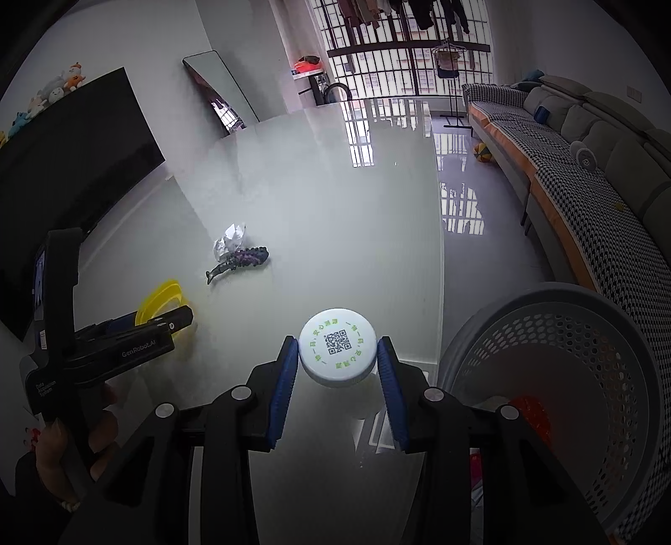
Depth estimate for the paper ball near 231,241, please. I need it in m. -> 0.255
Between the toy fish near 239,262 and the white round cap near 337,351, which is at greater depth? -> toy fish
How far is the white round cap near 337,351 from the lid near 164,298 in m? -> 0.222
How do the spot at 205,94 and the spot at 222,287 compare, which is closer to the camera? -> spot at 222,287
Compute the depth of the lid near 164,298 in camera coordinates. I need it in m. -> 0.233
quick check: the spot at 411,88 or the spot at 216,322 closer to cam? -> spot at 216,322
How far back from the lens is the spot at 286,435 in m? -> 0.143
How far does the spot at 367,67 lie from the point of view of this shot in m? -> 2.557
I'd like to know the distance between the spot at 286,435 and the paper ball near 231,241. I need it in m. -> 0.198
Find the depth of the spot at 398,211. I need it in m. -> 0.263
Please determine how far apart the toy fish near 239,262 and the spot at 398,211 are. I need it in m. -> 0.174
